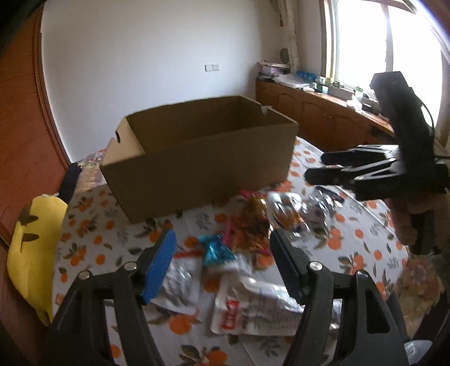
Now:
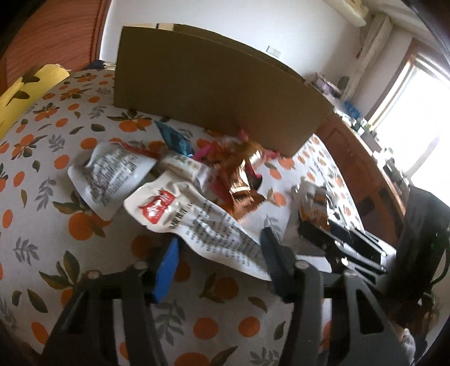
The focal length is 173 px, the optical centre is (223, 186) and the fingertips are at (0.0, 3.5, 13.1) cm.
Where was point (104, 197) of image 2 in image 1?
[183, 301]
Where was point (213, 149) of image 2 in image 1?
[232, 222]
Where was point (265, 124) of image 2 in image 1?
[255, 173]
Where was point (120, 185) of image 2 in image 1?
[190, 288]
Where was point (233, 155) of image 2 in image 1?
[250, 219]
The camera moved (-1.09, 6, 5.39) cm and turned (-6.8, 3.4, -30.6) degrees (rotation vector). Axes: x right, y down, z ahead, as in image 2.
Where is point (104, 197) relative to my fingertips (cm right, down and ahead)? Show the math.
Match in image 1: (183, 301)
Lens distortion: too large to triangulate
Estimated depth ≈ 12.0 cm
Right of the camera ≈ -10.1 cm
Down from the camera ≈ 0.9 cm
Offset = (right, down, depth) - fingertips = (-10.1, 0.9, 12.0) - (0.0, 3.5, 13.1) = (-10.1, -2.6, -1.1) cm
Between the fingers? no
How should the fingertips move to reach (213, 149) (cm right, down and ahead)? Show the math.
Match in image 1: (232, 222)
Lens distortion: small
Corrected for the turn = (232, 222) rotated by (6.8, -3.4, 30.6) degrees = (208, 199)
Disparity in y = 199 - 149 = 50 px
Pixels from centre = 199 - 186 = 13 px
Depth = (focal length × move down - pixels from centre × move ahead) / disparity = (173 × 6 - 13 × 5.39) / 50 = (1038 - 70.07) / 50 = 967.93 / 50 = 19.4 cm
Right of the camera ≈ -1.2 cm
Down from the camera ≈ -4.3 cm
Offset = (right, down, depth) - fingertips = (-1.2, -4.3, 19.4) - (0.0, 3.5, 13.1) = (-1.2, -7.8, 6.3) cm
Between the fingers? no
